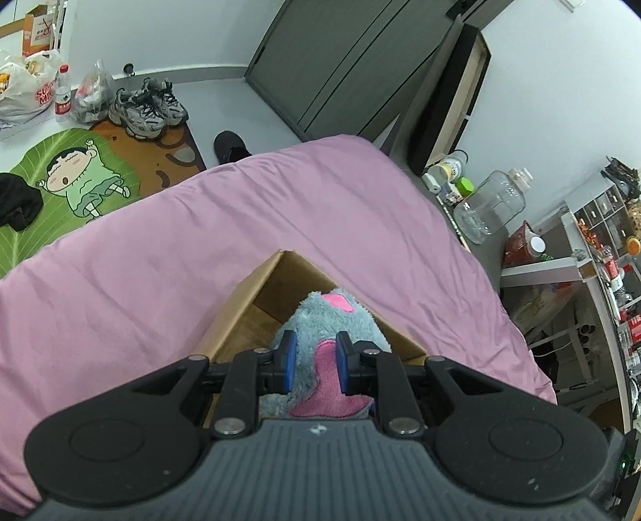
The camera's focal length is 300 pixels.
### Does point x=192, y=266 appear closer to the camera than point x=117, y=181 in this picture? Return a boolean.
True

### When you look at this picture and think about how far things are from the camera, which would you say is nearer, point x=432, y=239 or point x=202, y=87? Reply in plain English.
Comparing point x=432, y=239 and point x=202, y=87, the smaller distance from the camera belongs to point x=432, y=239.

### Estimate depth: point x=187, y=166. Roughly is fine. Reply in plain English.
From the lens, point x=187, y=166 is about 85 cm away.

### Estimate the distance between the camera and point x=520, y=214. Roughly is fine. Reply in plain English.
The distance between the camera and point x=520, y=214 comes out to 82 cm.

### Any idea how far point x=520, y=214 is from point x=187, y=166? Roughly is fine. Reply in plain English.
The distance separating point x=520, y=214 and point x=187, y=166 is roughly 110 cm.

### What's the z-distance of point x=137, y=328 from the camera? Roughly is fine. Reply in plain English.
The z-distance from the camera to point x=137, y=328 is 21 cm.

